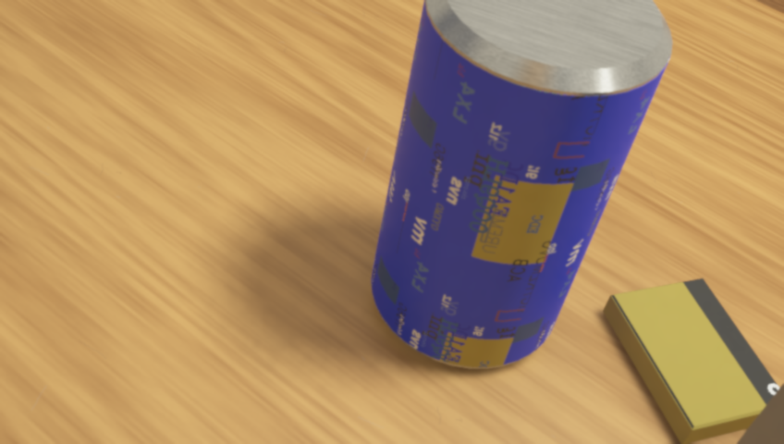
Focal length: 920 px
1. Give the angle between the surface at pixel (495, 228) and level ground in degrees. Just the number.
90
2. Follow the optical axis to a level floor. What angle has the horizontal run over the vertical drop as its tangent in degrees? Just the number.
45
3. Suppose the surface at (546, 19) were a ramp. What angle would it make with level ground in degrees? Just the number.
0
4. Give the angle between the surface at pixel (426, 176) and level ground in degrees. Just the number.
90
